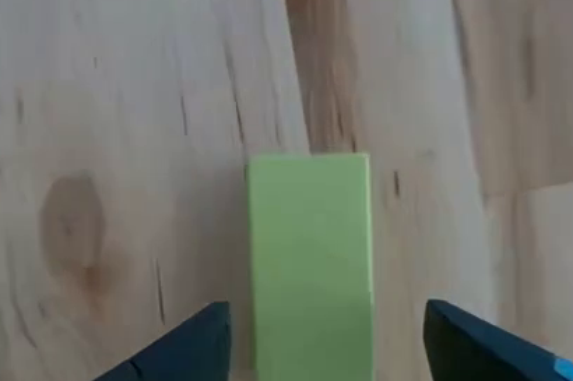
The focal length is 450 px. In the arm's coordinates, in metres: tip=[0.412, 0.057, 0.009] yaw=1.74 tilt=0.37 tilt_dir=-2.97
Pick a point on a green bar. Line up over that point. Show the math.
Green bar: pixel (310, 278)
Where the gripper would land: (330, 319)
Error right in the picture ≈ -0.004 m
Error up in the picture ≈ 0.010 m
Picture right, in the arm's axes = (cos(yaw), sin(yaw)) = (cos(1.74), sin(1.74)) = (-0.168, 0.986)
Picture up, in the arm's axes = (-sin(yaw), cos(yaw)) = (-0.986, -0.168)
Move = error right * picture right + error up * picture up = -0.004 * (-0.168, 0.986) + 0.010 * (-0.986, -0.168) = (-0.009, -0.006) m
Target = tip + move = (0.412, 0.057) + (-0.009, -0.006) = (0.403, 0.051) m
Length of the move = sqrt((-0.009)^2 + (-0.006)^2) = 0.011 m
Lined up before the move (within 0.02 m)? 0.011 < 0.02, so yes
